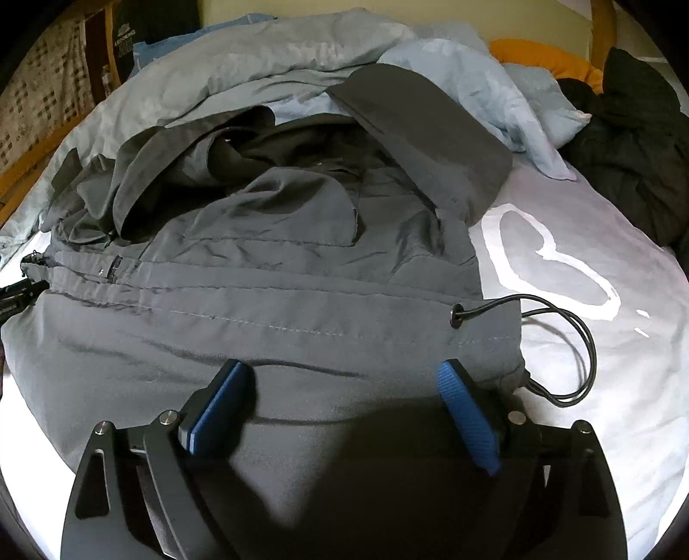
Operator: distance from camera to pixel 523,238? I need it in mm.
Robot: It's about 169 mm away.
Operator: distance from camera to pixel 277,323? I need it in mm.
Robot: It's about 123 mm away.
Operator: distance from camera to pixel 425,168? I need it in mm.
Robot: It's about 172 mm away.
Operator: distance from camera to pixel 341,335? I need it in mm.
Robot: It's about 117 mm away.
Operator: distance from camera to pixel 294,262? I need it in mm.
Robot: It's about 151 mm away.
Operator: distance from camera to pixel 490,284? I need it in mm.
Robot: It's about 139 mm away.
